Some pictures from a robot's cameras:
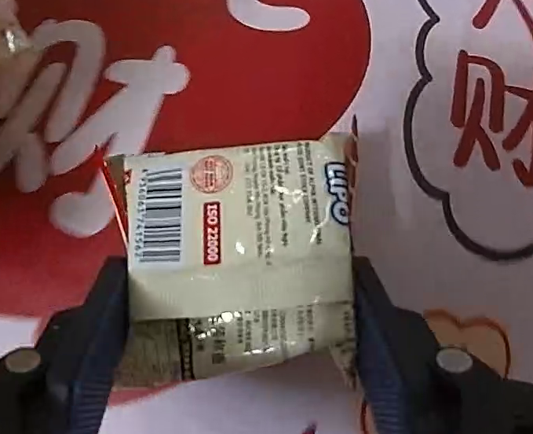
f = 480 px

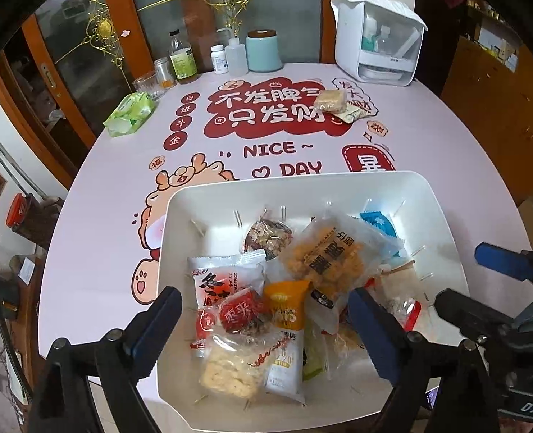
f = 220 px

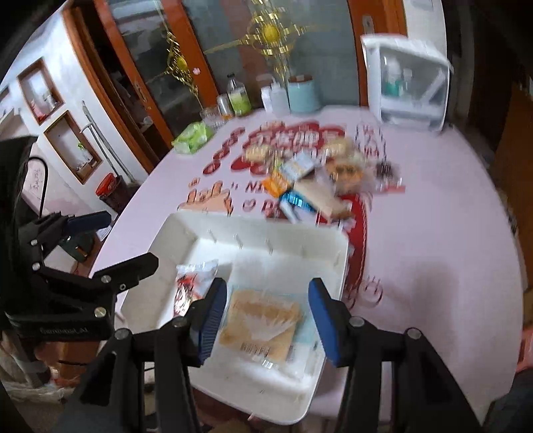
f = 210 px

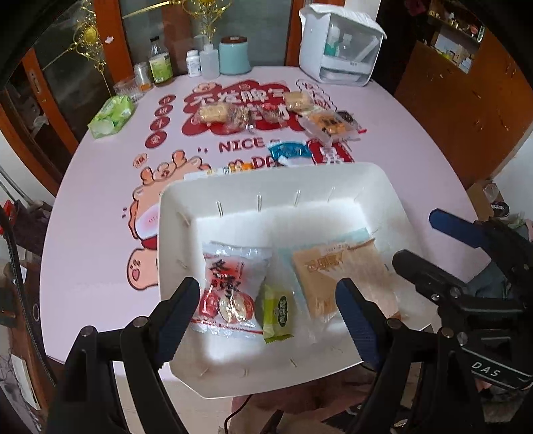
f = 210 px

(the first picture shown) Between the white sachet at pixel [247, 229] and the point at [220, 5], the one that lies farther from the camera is the point at [220, 5].
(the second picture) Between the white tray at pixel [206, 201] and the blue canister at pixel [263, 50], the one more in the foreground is the white tray.
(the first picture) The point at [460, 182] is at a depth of fifteen centimetres.
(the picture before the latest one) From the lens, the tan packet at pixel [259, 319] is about twenty-six centimetres away.
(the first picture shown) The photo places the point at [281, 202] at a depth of eleven centimetres.
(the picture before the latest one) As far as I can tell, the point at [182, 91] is seventy-nine centimetres from the camera.
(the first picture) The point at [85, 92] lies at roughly sixteen centimetres from the camera.
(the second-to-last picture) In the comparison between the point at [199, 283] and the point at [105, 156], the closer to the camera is the point at [199, 283].
